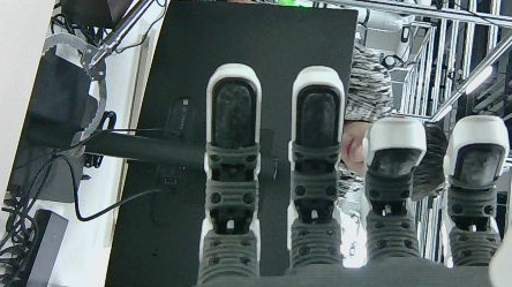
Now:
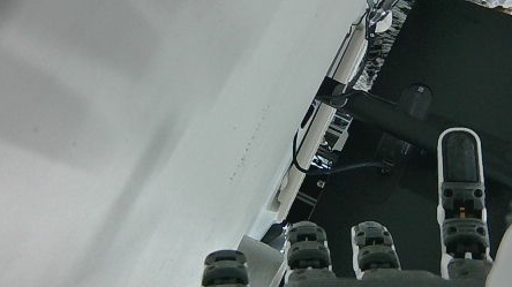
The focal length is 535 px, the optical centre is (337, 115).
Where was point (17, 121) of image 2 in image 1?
out of view
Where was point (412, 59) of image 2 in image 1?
[171, 74]
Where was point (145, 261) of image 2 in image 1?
out of view
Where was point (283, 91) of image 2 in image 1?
out of view
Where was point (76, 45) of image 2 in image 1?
out of view
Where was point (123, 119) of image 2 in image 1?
out of view
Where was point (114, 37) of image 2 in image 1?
out of view
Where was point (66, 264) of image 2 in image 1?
out of view
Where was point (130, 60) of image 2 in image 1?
out of view
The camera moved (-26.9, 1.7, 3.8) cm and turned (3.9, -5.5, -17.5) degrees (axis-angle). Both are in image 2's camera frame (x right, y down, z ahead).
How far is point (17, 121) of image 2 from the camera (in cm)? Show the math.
Match in image 1: out of view, so can't triangulate
Depth ~ 16.7 cm
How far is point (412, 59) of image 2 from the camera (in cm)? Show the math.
Match in image 1: (171, 74)
Lens distortion: small
With the camera's turn undone = (171, 74) rotated by (-3.9, 5.5, 17.5) degrees = (240, 72)
Disparity in x = 240 - 412 = -172 px
Pixels from centre = 240 - 337 = -97 px
Depth = (focal length * move right - pixels from centre * move ahead) / disparity = (535 * (-26.9) - (-97) * 3.8) / (-172) = (-14391.5 - (-368.6)) / (-172) = -14022.9 / (-172) = 81.5 cm
